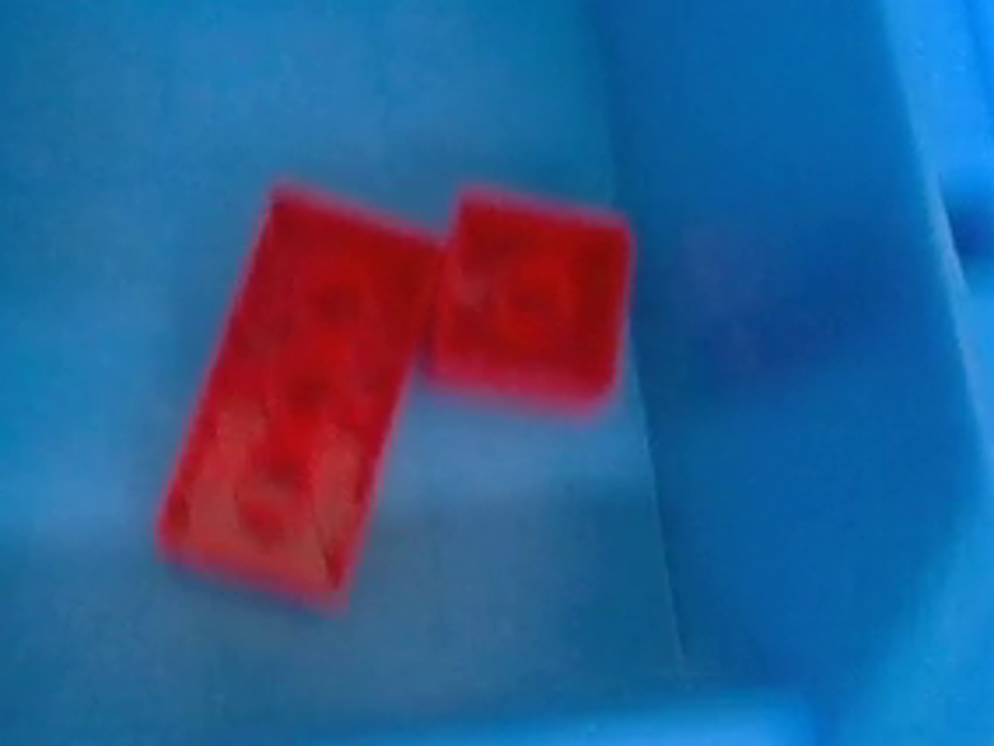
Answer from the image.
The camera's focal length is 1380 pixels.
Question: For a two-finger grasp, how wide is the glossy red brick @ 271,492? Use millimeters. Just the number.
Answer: 30

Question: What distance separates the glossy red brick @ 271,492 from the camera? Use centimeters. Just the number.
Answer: 22.5

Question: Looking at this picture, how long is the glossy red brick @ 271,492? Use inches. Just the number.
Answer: 2.6

